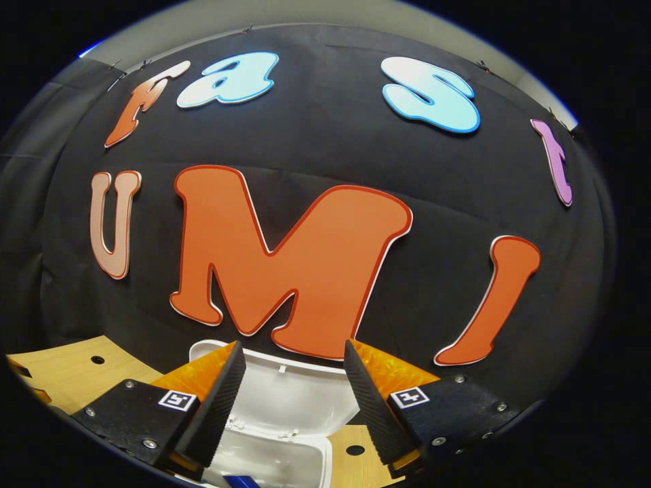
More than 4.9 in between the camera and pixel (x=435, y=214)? yes
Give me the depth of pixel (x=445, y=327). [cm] 28.6 cm
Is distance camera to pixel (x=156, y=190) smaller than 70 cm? yes
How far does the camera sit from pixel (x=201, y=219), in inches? 10.5 in
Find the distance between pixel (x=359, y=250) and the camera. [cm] 26.9 cm
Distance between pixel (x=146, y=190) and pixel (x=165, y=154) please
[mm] 81 mm
